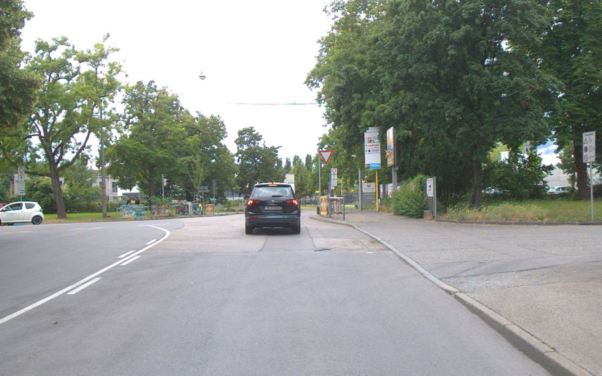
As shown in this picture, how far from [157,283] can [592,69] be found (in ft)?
94.0

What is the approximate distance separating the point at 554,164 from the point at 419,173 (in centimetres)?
1381

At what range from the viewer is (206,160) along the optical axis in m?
71.6

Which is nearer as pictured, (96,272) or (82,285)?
(82,285)

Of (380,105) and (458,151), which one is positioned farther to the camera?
(380,105)

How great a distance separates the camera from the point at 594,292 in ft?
23.2

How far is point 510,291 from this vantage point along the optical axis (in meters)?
7.60

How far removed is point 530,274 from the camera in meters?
8.99

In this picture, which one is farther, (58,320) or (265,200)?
(265,200)

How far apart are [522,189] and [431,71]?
14822 mm

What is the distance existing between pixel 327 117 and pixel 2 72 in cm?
2845

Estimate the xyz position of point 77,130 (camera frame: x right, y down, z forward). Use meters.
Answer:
(-18.02, -4.40, 47.52)

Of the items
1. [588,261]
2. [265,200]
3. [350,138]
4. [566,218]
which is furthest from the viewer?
[350,138]

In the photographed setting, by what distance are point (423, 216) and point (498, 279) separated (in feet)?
50.4

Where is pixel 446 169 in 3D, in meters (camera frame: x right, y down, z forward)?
(6.66, -0.81, 26.41)

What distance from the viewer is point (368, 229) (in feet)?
65.7

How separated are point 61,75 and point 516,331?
139ft

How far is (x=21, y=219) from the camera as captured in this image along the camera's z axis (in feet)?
122

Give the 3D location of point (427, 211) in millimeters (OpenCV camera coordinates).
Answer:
(5080, 877, 23262)

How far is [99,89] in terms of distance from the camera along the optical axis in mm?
45140

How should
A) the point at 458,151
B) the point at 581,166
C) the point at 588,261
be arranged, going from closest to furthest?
the point at 588,261, the point at 458,151, the point at 581,166

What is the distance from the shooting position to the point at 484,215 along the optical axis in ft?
70.2

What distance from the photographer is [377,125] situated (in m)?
35.4
